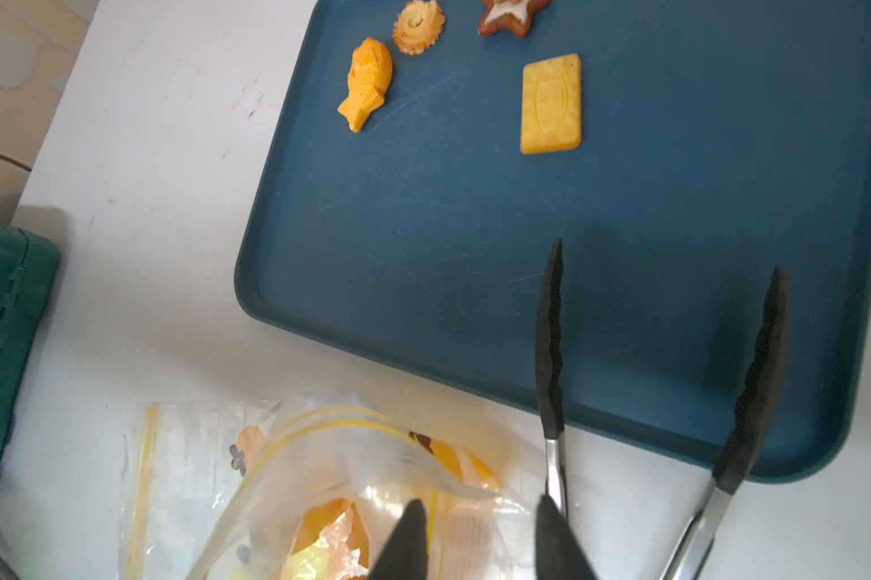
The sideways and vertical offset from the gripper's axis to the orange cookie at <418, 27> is 0.04 metres left and 0.13 metres up.
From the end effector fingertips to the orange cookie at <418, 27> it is 0.30 metres.
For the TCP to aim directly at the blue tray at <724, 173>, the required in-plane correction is 0.13 metres right and 0.06 metres up.
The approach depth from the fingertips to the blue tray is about 0.15 metres.
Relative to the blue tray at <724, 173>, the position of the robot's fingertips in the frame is lower.
